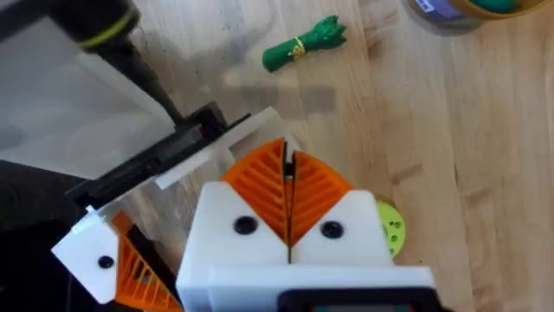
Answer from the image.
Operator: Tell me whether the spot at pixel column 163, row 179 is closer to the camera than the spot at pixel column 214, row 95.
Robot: yes
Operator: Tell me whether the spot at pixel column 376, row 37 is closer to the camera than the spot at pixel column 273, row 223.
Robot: no
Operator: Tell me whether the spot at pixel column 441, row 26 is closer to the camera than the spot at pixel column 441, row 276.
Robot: yes
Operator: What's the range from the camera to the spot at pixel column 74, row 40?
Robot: about 111 mm
